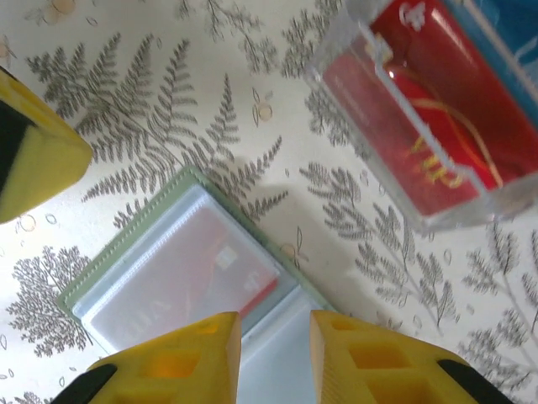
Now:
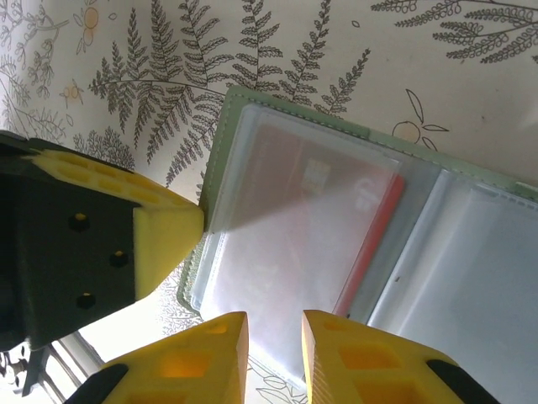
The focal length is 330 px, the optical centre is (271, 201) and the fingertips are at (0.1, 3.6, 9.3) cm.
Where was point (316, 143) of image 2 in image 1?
[235, 237]
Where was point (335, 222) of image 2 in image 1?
[227, 291]
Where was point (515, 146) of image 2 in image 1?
[335, 284]
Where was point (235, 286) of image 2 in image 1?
[127, 309]
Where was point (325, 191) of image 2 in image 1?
[228, 270]
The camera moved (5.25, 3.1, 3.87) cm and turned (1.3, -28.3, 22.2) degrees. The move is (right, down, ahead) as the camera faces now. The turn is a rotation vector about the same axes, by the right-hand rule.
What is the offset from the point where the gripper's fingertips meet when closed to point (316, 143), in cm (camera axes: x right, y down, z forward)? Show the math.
Same point in image 1: (235, 237)
Lens distortion: small
With the camera's turn undone = (235, 237) rotated by (-1.3, 28.3, -22.2) degrees = (421, 226)
Parallax in x = 421 - 316 = 105 px
Pixels from centre = 421 - 271 = 150 px
Depth = (focal length · move right - pixels from centre · move ahead) / parallax = (330 · 5.25 - 150 · 3.87) / 105 = (1732.5 - 580.5) / 105 = 1152 / 105 = 11.0 cm
Right of the camera = (x - centre x) · depth / focal length = (316 - 271) · 11.0 / 330 = 1.5 cm
Down from the camera = (y - centre y) · depth / focal length = (143 - 201) · 11.0 / 330 = -1.9 cm
From the fingertips = (right, down, depth) - fingertips = (1.5, -1.9, 11.0) - (0.1, 3.6, 9.3) = (1.4, -5.5, 1.7) cm
Is that point where the fingertips would close? no
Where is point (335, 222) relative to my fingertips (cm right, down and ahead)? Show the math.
Same point in image 1: (227, 291)
Lens distortion: small
With the camera's turn undone = (227, 291) rotated by (-1.3, 28.3, -22.2) degrees = (436, 284)
Parallax in x = 436 - 335 = 101 px
Pixels from centre = 436 - 271 = 165 px
Depth = (focal length · move right - pixels from centre · move ahead) / parallax = (330 · 5.25 - 165 · 3.87) / 101 = (1732.5 - 638.55) / 101 = 1093.95 / 101 = 10.8 cm
Right of the camera = (x - centre x) · depth / focal length = (335 - 271) · 10.8 / 330 = 2.1 cm
Down from the camera = (y - centre y) · depth / focal length = (222 - 201) · 10.8 / 330 = 0.7 cm
From the fingertips = (right, down, depth) - fingertips = (2.1, 0.7, 10.8) - (0.1, 3.6, 9.3) = (2.0, -2.9, 1.5) cm
Is that point where the fingertips would close? no
